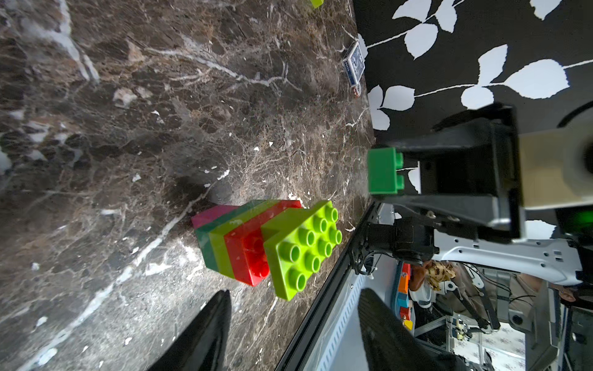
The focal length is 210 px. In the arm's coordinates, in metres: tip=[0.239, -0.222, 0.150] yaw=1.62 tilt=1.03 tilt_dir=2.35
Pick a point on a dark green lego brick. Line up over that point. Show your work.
Dark green lego brick: pixel (383, 171)
Spot straight below the gripper: (168, 257)
Error right in the image ≈ 0.080 m
Error up in the image ≈ 0.064 m
Image right, in the arm's axes = (cos(yaw), sin(yaw)) = (cos(1.62), sin(1.62)) = (-0.049, 0.999)
Image up, in the arm's axes = (-sin(yaw), cos(yaw)) = (-0.999, -0.049)
Move = error right × image right + error up × image up = 0.080 × (-0.049, 0.999) + 0.064 × (-0.999, -0.049) = (-0.068, 0.077) m
Goal = tip + move = (0.239, -0.222) + (-0.068, 0.077) = (0.171, -0.145) m
Length of the move = √((-0.068)² + 0.077²) = 0.103 m
Lined up before the move (within 0.02 m)? 0.103 ≥ 0.02, so no
